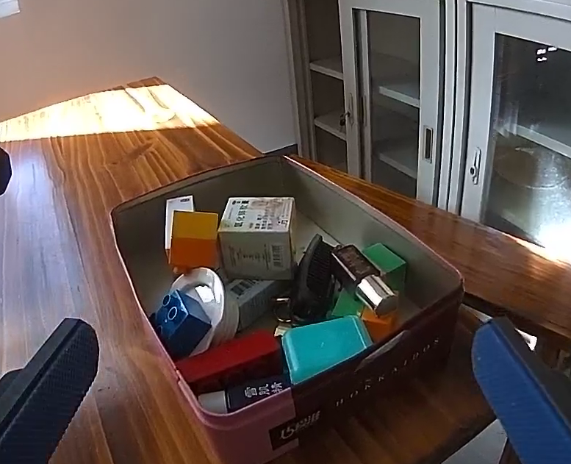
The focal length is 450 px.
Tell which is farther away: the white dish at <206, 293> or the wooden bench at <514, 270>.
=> the wooden bench
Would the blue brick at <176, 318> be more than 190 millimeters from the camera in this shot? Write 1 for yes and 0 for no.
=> 1
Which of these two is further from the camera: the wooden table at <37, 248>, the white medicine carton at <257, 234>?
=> the wooden table
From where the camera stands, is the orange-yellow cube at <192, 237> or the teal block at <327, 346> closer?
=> the teal block
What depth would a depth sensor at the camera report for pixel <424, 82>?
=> about 1123 millimeters
